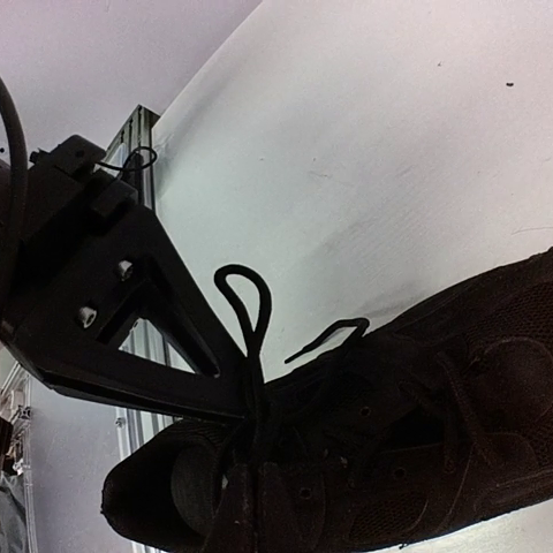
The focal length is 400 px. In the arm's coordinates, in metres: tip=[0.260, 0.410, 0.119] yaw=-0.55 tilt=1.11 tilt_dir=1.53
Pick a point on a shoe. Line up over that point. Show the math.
Shoe: pixel (497, 403)
Where the gripper would land: (330, 469)
Offset right in the image ≈ 0.050 m
Offset up in the image ≈ 0.014 m
Image right, in the arm's axes = (cos(yaw), sin(yaw)) = (cos(-0.55), sin(-0.55)) = (0.853, -0.523)
Image up, in the arm's axes = (-sin(yaw), cos(yaw)) = (0.523, 0.853)
Move = offset right × image right + offset up × image up = 0.050 × (0.853, -0.523) + 0.014 × (0.523, 0.853) = (0.050, -0.014) m
Goal = tip + move = (0.260, 0.410) + (0.050, -0.014) = (0.310, 0.396) m
Distance to move = √(0.050² + (-0.014)²) = 0.052 m
Lined up before the move (within 0.02 m)? 0.052 ≥ 0.02, so no
